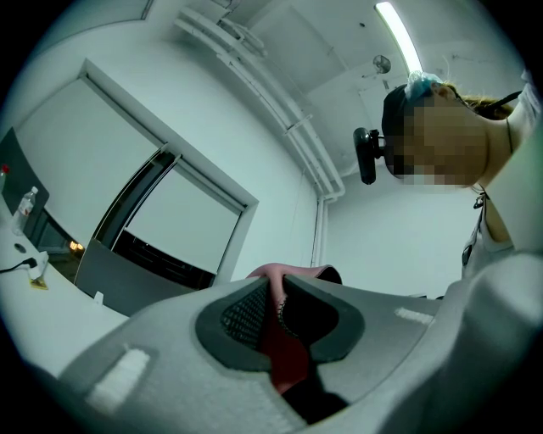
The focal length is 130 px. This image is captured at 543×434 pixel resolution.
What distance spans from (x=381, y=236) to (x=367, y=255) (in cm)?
32.8

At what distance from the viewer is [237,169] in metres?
0.968

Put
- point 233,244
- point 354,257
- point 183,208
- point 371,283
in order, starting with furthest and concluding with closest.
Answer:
point 354,257, point 371,283, point 233,244, point 183,208

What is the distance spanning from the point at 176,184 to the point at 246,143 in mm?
711

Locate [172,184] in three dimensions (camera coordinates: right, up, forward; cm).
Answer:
(-69.0, 21.5, 75.1)

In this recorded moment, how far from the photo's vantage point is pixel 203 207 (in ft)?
2.952

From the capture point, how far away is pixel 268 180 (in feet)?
4.031

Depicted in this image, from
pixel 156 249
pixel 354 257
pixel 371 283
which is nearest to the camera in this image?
pixel 156 249

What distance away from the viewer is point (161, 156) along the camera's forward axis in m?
0.720

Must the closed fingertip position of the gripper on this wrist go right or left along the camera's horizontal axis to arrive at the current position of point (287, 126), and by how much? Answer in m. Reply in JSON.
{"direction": "right", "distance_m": 0.174}

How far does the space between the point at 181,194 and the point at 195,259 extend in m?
0.469

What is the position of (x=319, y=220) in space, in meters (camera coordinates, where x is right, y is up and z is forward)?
(0.722, -0.087, 1.867)

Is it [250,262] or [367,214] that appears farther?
[367,214]

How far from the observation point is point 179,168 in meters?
0.797

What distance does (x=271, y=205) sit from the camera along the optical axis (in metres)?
1.187

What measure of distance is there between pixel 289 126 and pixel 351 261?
1867mm

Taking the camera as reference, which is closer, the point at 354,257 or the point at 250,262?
the point at 250,262

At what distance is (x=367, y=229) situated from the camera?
1.557 metres

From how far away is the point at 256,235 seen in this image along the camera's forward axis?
0.984 metres

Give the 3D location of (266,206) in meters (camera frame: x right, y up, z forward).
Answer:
(-0.043, 0.077, 1.136)

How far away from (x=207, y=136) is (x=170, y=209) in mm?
590

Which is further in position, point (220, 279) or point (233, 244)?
point (233, 244)

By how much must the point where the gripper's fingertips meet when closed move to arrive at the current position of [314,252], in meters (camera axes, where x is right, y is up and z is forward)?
(0.559, -0.441, 1.508)

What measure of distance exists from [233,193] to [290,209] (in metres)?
0.655

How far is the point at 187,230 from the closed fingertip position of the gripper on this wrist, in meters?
0.895

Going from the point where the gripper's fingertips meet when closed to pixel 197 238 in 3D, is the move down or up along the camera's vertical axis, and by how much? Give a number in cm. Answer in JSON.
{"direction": "down", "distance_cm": 11.4}

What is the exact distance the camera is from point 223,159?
0.881m
